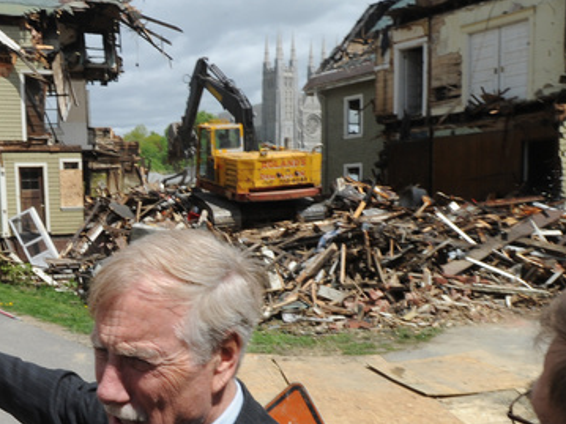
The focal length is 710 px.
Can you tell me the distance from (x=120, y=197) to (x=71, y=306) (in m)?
8.20

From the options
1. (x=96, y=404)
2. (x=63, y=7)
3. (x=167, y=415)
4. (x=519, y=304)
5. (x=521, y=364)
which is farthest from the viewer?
(x=63, y=7)

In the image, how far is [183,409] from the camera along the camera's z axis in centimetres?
176

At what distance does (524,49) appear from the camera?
23084 millimetres

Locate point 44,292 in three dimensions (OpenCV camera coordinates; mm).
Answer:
(-5522, 1831, 15893)

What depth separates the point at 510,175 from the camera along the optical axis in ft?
74.9

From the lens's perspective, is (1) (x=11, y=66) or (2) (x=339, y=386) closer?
(2) (x=339, y=386)

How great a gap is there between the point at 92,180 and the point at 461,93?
43.2 feet

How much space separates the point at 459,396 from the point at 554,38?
640 inches

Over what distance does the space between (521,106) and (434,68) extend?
363 cm

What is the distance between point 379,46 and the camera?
28452mm

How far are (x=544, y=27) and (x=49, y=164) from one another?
1561 cm

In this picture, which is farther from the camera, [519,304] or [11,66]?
[11,66]

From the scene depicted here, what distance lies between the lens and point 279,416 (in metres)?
3.24

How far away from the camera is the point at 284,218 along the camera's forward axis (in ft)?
70.7

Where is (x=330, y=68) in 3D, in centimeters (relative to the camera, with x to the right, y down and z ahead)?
(185, -612, 3320)

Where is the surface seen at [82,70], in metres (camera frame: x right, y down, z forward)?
(-7.34, -5.19, 26.10)

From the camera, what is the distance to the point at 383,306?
13203 mm

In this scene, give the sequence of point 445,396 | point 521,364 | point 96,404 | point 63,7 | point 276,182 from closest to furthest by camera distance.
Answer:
1. point 96,404
2. point 445,396
3. point 521,364
4. point 276,182
5. point 63,7

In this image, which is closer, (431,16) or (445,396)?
(445,396)

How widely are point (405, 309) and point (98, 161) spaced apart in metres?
17.3

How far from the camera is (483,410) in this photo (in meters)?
7.89

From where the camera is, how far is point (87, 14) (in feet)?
85.9
